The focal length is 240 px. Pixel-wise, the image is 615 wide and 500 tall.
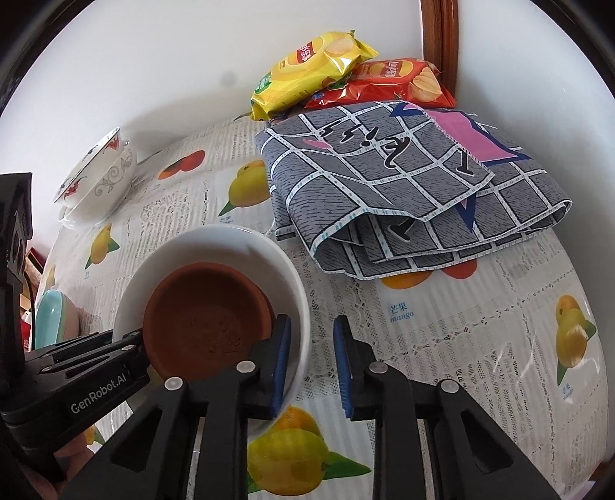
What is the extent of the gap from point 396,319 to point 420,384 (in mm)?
77

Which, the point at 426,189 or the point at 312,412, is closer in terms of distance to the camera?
the point at 312,412

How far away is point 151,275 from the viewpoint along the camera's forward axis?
12.5cm

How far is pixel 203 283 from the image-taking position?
0.398ft

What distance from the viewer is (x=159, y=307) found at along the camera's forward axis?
0.358 feet

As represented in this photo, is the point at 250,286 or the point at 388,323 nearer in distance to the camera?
the point at 250,286

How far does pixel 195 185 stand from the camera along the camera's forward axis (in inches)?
10.06

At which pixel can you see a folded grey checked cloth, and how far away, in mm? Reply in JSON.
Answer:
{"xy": [404, 185], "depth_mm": 161}

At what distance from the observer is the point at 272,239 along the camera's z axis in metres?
0.193

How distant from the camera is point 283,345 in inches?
3.66

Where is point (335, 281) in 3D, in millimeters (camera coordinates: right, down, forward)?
(16, 13, 163)

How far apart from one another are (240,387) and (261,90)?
33.6 cm

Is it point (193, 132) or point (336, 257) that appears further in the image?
point (193, 132)

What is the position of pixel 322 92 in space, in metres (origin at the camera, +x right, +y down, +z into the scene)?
(0.014, -0.232, 0.263)

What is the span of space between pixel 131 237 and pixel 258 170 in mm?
183

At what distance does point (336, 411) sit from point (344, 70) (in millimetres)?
329

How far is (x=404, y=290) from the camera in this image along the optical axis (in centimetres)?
15.2

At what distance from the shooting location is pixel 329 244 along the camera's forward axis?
0.140 m
